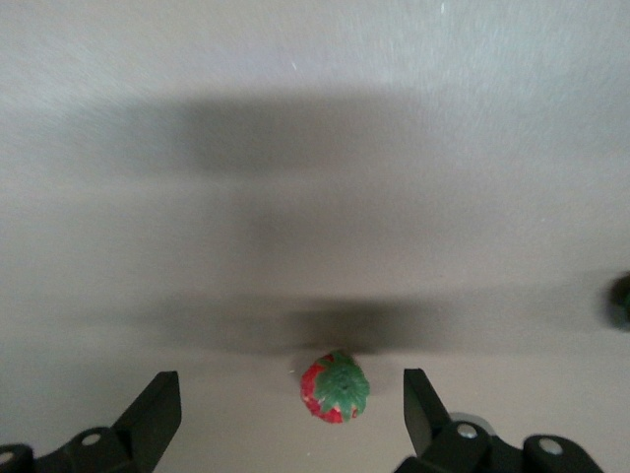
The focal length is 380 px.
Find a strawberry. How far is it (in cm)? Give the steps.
Position in the image: (336, 386)
Endpoints: (318, 360), (350, 418)
Apparent span = sqrt((350 - 318)^2 + (418 - 360)^2) = 66 px
True span ≈ 2.9 cm
Distance from the camera = focal length * true span / apparent span = 380 * 2.9 / 66 = 16.7 cm
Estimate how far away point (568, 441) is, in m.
0.096
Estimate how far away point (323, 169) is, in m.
0.162
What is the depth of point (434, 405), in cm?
11.9
